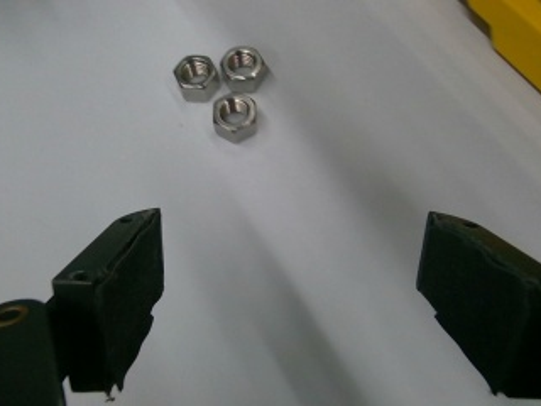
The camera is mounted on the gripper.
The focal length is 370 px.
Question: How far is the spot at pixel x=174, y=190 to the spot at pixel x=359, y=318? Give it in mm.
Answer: 104 mm.

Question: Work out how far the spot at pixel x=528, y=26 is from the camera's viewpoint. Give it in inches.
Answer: 7.2 in.

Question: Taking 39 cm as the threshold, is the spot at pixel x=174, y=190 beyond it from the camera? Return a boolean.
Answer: False

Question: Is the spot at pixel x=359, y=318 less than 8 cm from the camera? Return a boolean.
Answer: False

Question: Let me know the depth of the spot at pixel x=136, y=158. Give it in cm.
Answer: 18.6 cm.

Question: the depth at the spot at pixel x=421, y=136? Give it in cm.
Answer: 18.6 cm.

